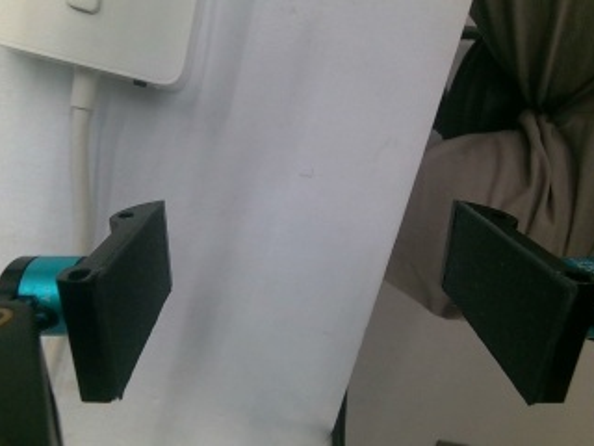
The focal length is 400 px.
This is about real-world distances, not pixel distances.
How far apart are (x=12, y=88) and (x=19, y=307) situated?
0.165 metres

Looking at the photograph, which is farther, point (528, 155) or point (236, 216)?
point (528, 155)

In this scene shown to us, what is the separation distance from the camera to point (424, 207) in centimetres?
39.7

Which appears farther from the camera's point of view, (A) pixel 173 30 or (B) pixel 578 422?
(B) pixel 578 422

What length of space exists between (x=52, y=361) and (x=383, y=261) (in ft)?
0.638

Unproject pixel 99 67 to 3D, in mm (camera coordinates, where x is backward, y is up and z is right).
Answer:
(-161, 64, -82)

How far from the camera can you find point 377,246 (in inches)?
9.26

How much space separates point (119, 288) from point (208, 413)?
7.60 inches

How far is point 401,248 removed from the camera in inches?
16.43

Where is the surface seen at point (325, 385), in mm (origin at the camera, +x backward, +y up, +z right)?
(-251, -101, 18)

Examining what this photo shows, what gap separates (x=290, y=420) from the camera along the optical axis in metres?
0.253

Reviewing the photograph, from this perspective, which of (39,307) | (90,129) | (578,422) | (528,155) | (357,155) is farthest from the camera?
(578,422)

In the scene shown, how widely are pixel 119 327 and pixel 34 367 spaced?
0.083ft

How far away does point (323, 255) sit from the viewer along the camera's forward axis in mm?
231

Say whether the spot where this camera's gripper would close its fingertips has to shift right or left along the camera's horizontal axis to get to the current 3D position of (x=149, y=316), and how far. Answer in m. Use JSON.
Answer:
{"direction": "left", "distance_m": 0.038}

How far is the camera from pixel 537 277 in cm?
7.8

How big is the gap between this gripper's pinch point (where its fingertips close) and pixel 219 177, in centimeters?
11.0

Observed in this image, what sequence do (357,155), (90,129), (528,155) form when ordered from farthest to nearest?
(528,155) > (357,155) > (90,129)

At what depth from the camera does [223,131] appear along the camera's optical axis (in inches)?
8.06

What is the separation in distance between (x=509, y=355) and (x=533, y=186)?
356 mm

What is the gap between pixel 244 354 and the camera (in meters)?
0.236

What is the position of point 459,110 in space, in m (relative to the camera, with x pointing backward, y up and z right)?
(-0.497, 0.135, 0.195)

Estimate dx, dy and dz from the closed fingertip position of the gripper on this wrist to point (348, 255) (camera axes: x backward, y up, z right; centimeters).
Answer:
(-12.1, -1.7, 2.6)

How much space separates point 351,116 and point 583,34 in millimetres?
303

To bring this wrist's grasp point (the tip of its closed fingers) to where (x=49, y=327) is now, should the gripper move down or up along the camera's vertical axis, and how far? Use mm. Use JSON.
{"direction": "down", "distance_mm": 19}

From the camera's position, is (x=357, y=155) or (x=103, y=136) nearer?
(x=103, y=136)

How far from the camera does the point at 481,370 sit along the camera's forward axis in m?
1.156
